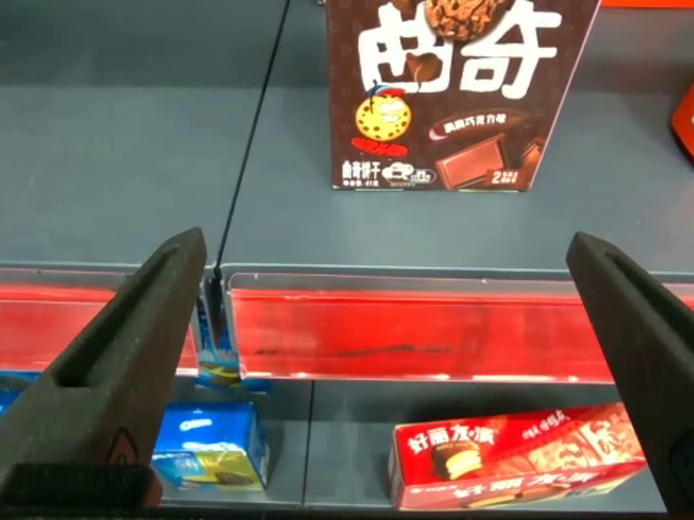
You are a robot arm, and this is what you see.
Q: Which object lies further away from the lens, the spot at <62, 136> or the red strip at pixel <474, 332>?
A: spot at <62, 136>
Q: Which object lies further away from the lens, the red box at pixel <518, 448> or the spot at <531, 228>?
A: red box at pixel <518, 448>
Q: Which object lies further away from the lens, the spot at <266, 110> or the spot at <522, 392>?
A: spot at <522, 392>
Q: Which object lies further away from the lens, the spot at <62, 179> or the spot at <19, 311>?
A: spot at <62, 179>
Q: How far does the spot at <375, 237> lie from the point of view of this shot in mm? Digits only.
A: 193
